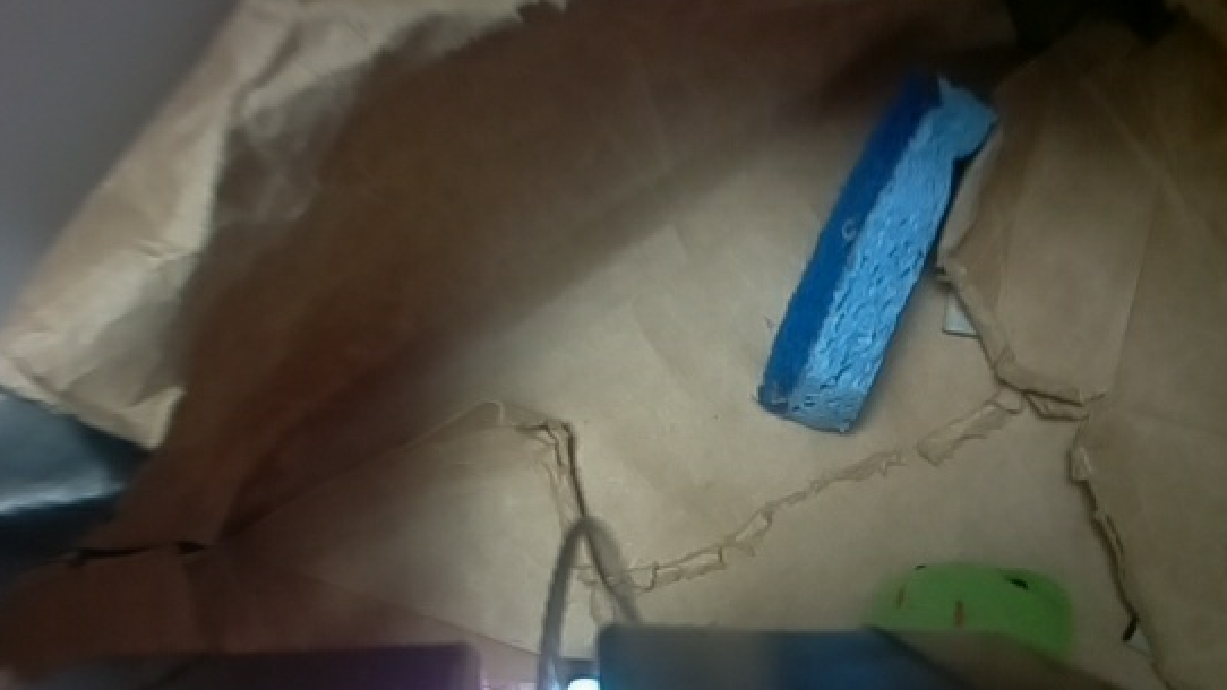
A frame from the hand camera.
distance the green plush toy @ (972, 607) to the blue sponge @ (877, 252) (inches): 3.2
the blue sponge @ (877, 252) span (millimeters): 75
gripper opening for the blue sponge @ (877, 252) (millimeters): 22
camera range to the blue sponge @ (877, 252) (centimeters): 14.6
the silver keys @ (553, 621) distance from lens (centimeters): 17.8
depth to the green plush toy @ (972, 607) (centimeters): 15.9
